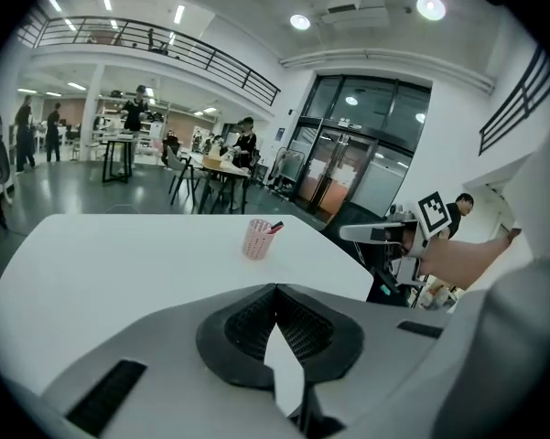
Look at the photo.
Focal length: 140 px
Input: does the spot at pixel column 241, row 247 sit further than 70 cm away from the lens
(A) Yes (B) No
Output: (B)
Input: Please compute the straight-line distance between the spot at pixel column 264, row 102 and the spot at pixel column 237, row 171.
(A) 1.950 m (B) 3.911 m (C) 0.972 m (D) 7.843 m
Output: (B)
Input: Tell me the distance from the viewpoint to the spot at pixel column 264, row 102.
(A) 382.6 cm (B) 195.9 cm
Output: (A)
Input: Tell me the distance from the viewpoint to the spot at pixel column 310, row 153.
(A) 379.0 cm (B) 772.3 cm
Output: (A)
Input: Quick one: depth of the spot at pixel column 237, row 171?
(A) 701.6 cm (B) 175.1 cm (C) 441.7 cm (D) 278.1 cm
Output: (B)
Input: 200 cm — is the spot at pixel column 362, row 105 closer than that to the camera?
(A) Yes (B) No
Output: (B)
